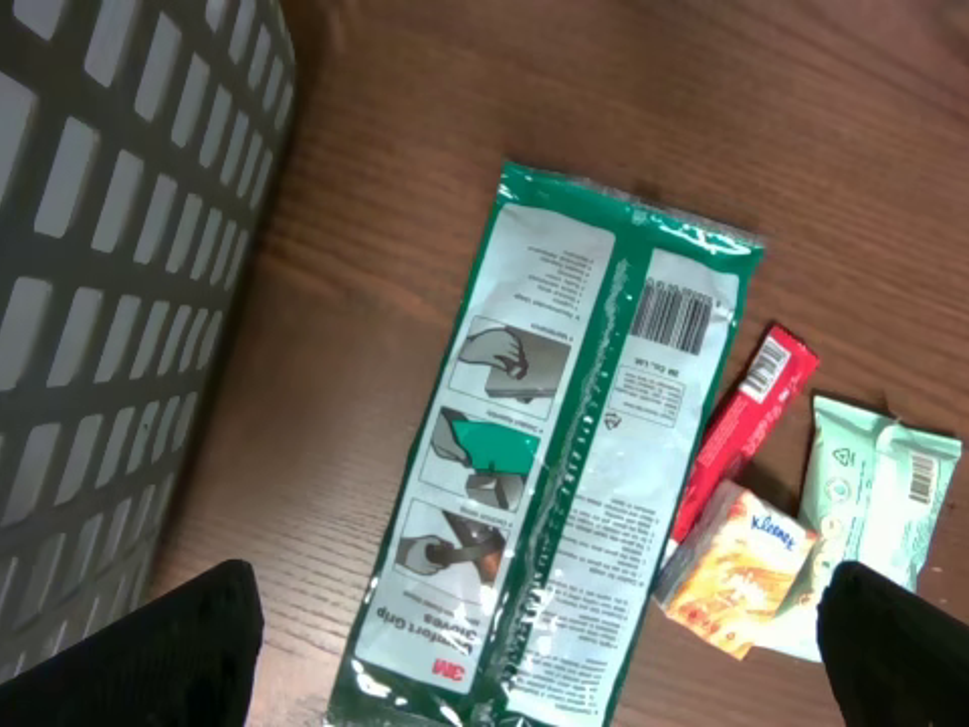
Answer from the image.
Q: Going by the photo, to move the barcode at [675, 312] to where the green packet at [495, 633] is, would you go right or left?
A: left
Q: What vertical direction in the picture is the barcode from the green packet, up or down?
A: up
